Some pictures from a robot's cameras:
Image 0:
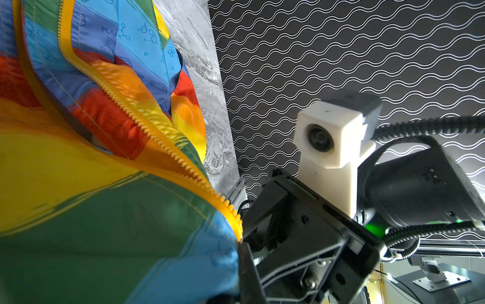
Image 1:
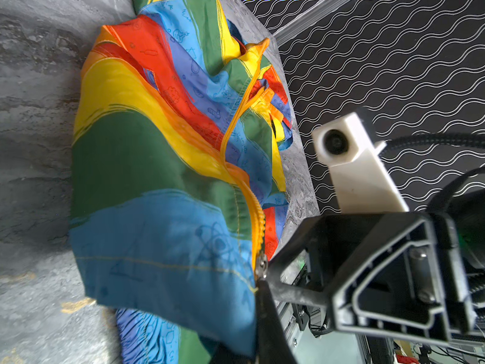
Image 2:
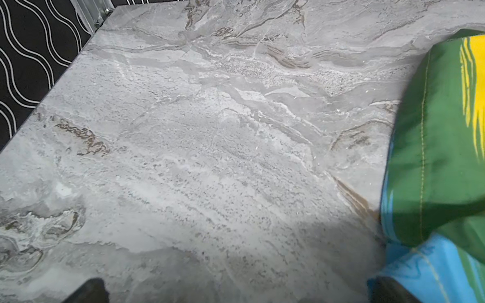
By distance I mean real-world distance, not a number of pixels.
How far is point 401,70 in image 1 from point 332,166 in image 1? roughly 644 millimetres
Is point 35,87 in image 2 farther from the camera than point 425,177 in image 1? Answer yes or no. no
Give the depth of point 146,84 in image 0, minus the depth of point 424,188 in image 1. -323 millimetres
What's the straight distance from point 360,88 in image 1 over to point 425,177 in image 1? roughly 322 millimetres
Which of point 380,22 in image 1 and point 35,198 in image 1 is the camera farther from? point 380,22 in image 1
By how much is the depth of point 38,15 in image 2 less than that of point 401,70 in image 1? 214 millimetres
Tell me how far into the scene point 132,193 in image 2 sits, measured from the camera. roughly 197 millimetres
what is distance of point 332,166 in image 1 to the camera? roughly 162 millimetres
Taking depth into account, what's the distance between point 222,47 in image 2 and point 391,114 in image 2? roughly 180 millimetres
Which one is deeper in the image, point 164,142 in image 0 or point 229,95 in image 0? point 229,95 in image 0
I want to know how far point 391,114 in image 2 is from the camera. roughly 209 millimetres
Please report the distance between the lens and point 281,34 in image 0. roughly 600 millimetres
